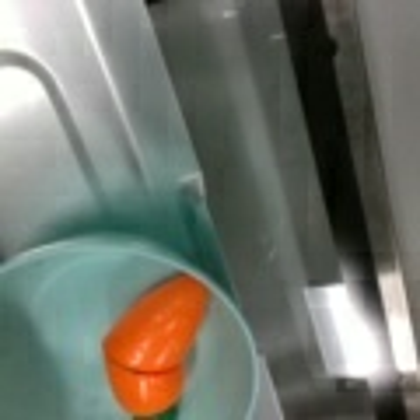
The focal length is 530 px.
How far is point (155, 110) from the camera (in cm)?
21.8
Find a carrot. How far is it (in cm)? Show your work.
Position in the image: (155, 344)
Edges: (113, 329), (186, 352)
Size in the image = sqrt((186 - 113)^2 + (352 - 329)^2) = 77 px
True size ≈ 3.4 cm
Depth = focal length * true size / size in the image = 530 * 3.4 / 77 = 23.4 cm
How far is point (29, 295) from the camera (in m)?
0.25
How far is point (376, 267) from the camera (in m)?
0.27
